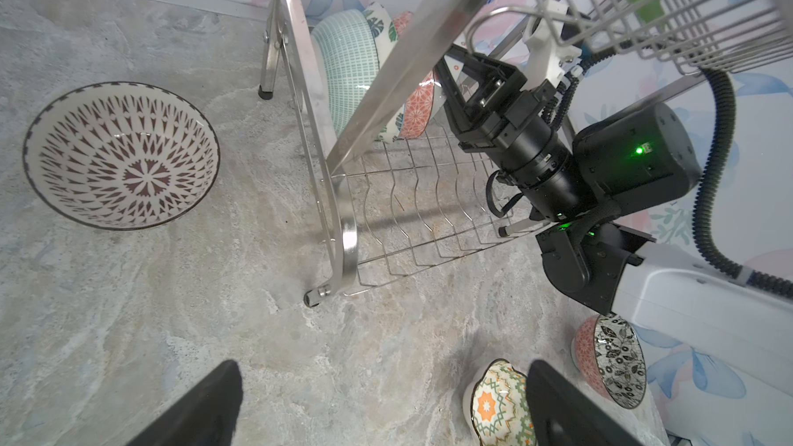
Q1. If this photo were rotated a quarter turn clockwise, which part would the brown lattice bowl at pixel [122, 151] end up in, top or bottom?
A1. top

Q2. To hold on to the brown lattice bowl at pixel [122, 151] for as long as possible while panning, which way should the camera go, left or right?
A2. left

